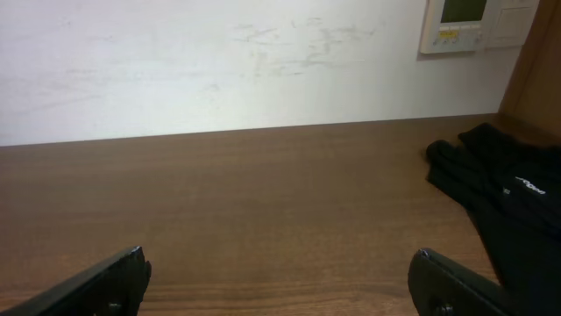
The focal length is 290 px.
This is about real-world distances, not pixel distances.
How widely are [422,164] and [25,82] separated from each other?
29.60 inches

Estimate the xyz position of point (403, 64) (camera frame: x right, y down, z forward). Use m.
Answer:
(0.259, -0.191, 0.584)

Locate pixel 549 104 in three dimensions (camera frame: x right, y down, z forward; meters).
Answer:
(0.542, -0.106, 0.564)

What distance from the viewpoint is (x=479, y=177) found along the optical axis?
0.41 m

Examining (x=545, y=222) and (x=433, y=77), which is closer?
(x=545, y=222)

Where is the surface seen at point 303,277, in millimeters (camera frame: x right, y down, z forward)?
(26, 123, 289)

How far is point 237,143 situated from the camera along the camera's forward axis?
568 mm

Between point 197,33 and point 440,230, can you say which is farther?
point 197,33

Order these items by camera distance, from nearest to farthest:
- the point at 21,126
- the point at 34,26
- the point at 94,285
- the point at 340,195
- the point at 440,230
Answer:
the point at 94,285 < the point at 440,230 < the point at 340,195 < the point at 34,26 < the point at 21,126

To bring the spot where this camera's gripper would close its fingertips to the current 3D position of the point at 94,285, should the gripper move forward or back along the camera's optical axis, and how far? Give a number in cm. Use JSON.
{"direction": "back", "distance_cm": 2.6}

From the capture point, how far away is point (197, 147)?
1.840 ft

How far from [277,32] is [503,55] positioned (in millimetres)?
476

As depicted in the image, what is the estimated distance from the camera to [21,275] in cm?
30.9

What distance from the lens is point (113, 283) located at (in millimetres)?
76

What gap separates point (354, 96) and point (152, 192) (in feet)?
1.44

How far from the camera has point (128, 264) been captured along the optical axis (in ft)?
0.27

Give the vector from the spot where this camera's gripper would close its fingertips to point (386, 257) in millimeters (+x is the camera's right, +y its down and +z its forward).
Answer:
(117, 73, 210)

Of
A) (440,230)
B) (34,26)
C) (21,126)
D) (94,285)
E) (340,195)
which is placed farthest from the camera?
(21,126)

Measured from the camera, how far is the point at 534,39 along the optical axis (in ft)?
1.88

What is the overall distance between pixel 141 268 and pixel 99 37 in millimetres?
576

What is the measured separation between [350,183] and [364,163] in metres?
0.07

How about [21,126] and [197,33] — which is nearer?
[197,33]

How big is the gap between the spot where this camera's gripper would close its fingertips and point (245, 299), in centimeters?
20.5

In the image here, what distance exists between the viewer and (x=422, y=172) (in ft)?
1.46

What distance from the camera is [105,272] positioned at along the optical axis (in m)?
0.07

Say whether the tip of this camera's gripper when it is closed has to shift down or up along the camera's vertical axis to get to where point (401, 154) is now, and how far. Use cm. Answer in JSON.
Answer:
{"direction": "up", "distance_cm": 4.0}

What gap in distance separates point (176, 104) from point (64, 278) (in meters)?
0.38
